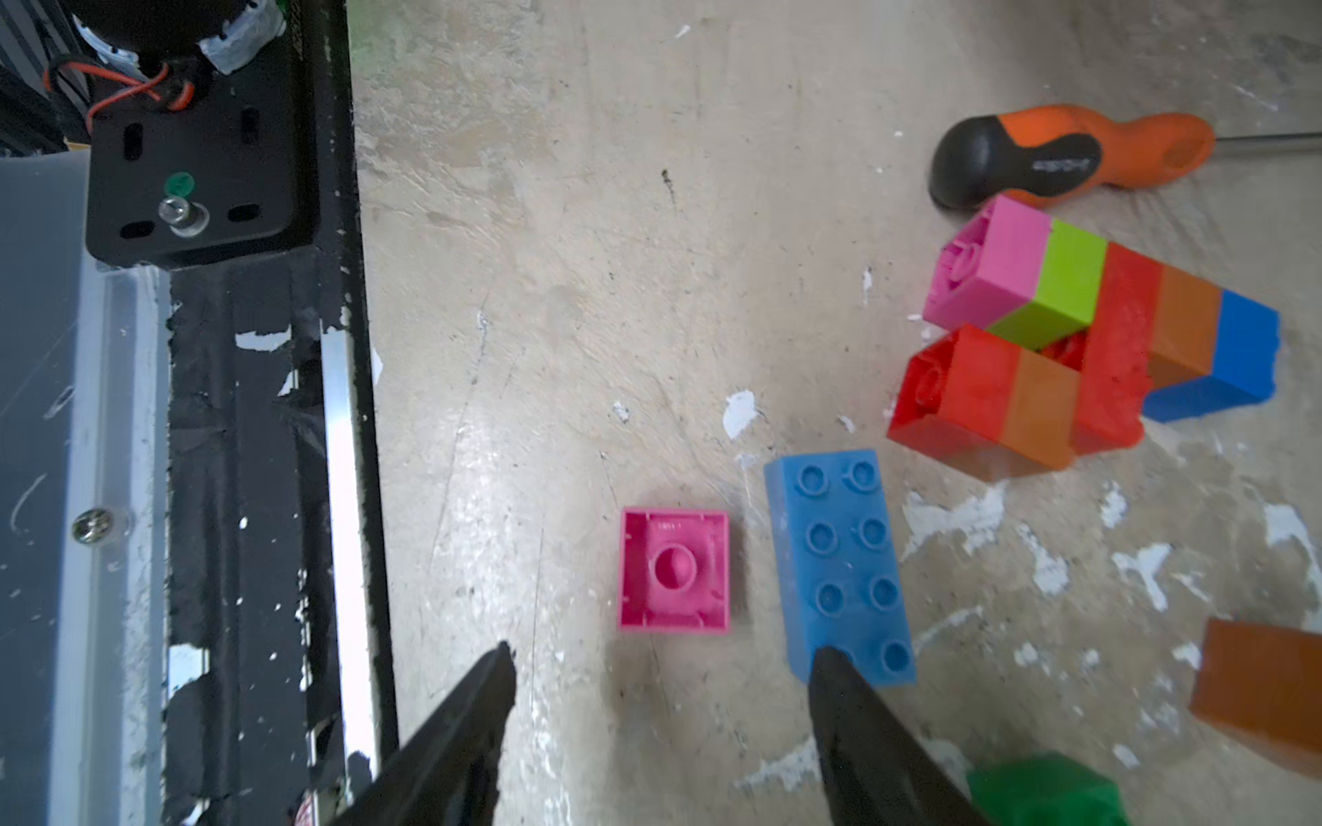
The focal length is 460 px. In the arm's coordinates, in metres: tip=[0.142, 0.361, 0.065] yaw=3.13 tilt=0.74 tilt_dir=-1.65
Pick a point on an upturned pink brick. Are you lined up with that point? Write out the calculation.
Upturned pink brick: pixel (673, 573)
Spot straight below the gripper: (652, 642)
Gap right in the picture ≈ 0.006 m
Gap up in the picture ≈ 0.017 m
Picture right, in the arm's axes = (cos(yaw), sin(yaw)) = (cos(3.13), sin(3.13)) = (-1.000, 0.012)
Picture up, in the arm's axes = (-sin(yaw), cos(yaw)) = (-0.012, -1.000)
Move = gap right × picture right + gap up × picture up = 0.006 × (-1.000, 0.012) + 0.017 × (-0.012, -1.000) = (-0.006, -0.017) m
Goal = tip + move = (0.142, 0.361) + (-0.006, -0.017) = (0.136, 0.344) m
Length of the move = √((-0.006)² + (-0.017)²) = 0.018 m
Lined up (within 0.02 m)? 0.018 < 0.02, so yes
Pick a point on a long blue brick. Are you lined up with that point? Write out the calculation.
Long blue brick: pixel (841, 565)
Spot straight below the gripper: (652, 642)
Gap right in the picture ≈ 0.057 m
Gap up in the picture ≈ 0.020 m
Picture right, in the arm's axes = (cos(yaw), sin(yaw)) = (cos(3.13), sin(3.13)) = (-1.000, 0.012)
Picture up, in the arm's axes = (-sin(yaw), cos(yaw)) = (-0.012, -1.000)
Move = gap right × picture right + gap up × picture up = 0.057 × (-1.000, 0.012) + 0.020 × (-0.012, -1.000) = (-0.057, -0.019) m
Goal = tip + move = (0.142, 0.361) + (-0.057, -0.019) = (0.085, 0.342) m
Length of the move = √((-0.057)² + (-0.019)²) = 0.060 m
Lined up (within 0.02 m)? 0.060 ≥ 0.02, so no
